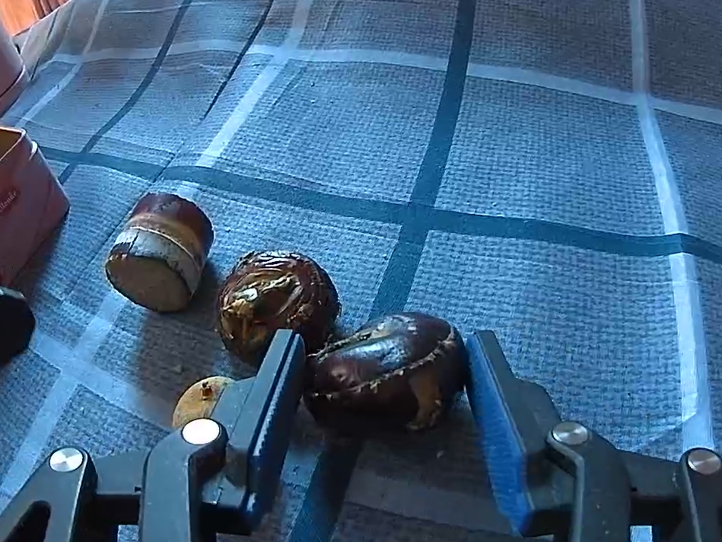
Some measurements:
the dark brown wrinkled fruit near <395, 375> measured width (inches): 1.5
range to the dark brown wrinkled fruit near <395, 375> (inches): 3.9
